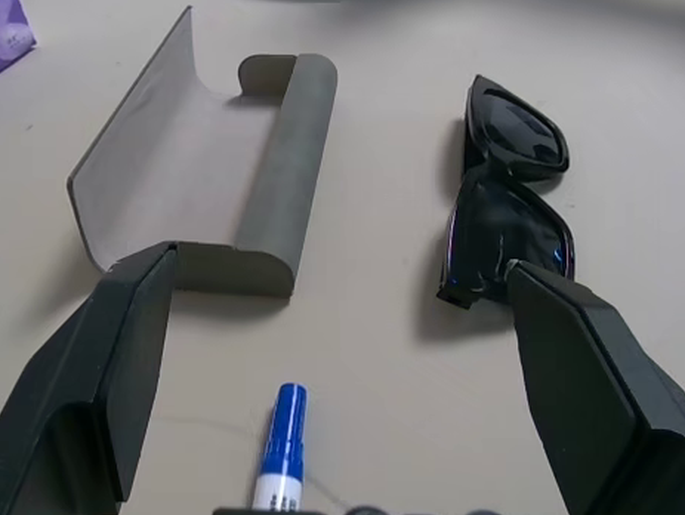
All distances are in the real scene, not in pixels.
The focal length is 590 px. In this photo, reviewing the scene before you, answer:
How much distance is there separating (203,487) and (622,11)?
40.3cm

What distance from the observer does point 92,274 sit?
0.25 m

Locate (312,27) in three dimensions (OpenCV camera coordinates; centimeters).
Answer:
(-2.2, -16.4, 41.0)

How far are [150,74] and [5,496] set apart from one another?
0.793 feet

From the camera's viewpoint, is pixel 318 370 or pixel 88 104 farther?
pixel 88 104

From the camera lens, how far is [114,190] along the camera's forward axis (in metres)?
0.25

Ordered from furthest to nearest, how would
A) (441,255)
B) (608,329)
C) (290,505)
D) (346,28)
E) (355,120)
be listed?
1. (346,28)
2. (355,120)
3. (441,255)
4. (290,505)
5. (608,329)

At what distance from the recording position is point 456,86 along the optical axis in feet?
1.14

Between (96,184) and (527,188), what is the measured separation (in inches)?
7.17

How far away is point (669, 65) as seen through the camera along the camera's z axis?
356 mm

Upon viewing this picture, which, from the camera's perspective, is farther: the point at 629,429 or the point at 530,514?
the point at 530,514

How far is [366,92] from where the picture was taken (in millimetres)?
347

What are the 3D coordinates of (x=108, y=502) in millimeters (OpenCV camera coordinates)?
(-36, 37, 86)

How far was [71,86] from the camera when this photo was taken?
1.200 feet

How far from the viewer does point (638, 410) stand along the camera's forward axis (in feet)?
0.27

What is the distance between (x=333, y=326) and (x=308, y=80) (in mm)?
143

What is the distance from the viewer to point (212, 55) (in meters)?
0.39

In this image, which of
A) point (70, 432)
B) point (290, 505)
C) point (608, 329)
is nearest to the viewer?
point (70, 432)

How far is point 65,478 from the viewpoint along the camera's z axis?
77mm

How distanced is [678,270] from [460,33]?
0.22 meters

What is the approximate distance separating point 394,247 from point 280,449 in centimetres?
10.8

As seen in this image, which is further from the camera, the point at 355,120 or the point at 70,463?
the point at 355,120

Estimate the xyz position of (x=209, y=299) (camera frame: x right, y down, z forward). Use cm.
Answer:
(-5.6, 1.8, 24.1)
